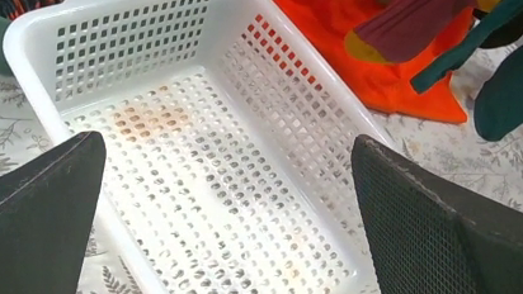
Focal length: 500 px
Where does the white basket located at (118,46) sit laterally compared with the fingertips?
About 10 cm to the left, I think.

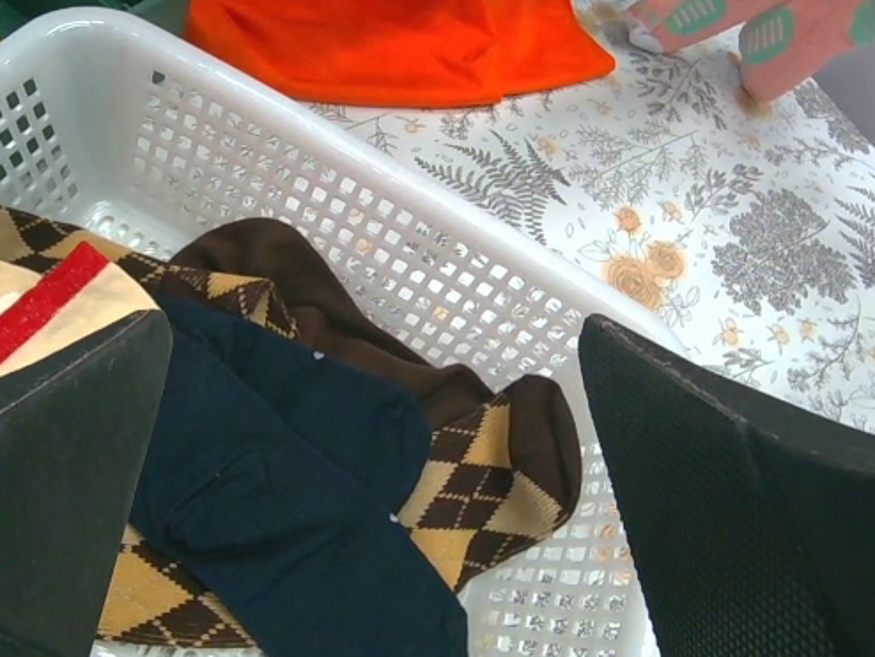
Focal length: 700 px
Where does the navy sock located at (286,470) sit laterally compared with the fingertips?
About 4 cm to the left, I think.

